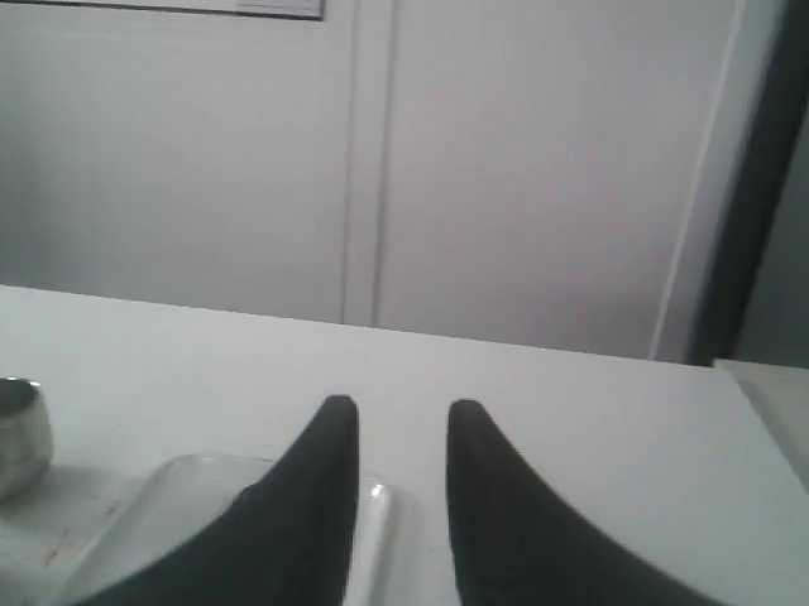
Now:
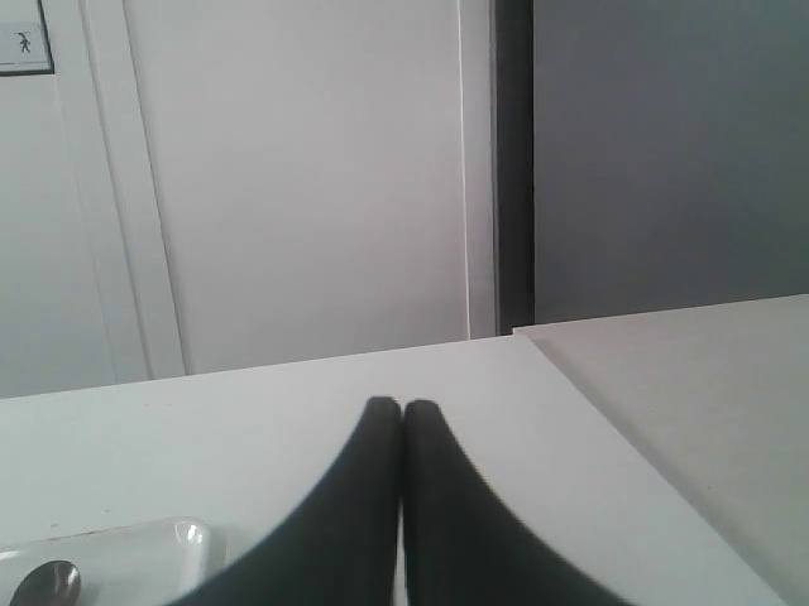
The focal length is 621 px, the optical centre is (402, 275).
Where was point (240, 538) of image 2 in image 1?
[416, 507]
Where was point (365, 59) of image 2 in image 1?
[620, 40]
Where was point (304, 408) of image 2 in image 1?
[485, 393]
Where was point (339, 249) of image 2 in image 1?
[541, 229]
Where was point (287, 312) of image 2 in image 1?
[475, 279]
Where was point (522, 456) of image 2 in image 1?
[708, 518]
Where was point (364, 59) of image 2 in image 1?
[619, 40]
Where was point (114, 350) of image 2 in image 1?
[318, 277]
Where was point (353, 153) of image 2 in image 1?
[580, 136]
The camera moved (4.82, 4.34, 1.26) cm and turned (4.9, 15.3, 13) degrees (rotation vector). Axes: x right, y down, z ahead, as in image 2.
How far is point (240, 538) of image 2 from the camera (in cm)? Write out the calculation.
Same point in image 1: (416, 507)
Lens distortion: small
With the camera's turn undone = (416, 507) rotated by (-4.9, -15.3, -13) degrees = (308, 584)
Parallax in x = 308 - 240 = 68 px
Pixels from centre = 308 - 402 = -94 px
Depth = (focal length · move right - pixels from centre · move ahead) / parallax = (621 · 4.82 - (-94) · 1.26) / 68 = (2993.22 - (-118.44)) / 68 = 3111.66 / 68 = 45.8 cm
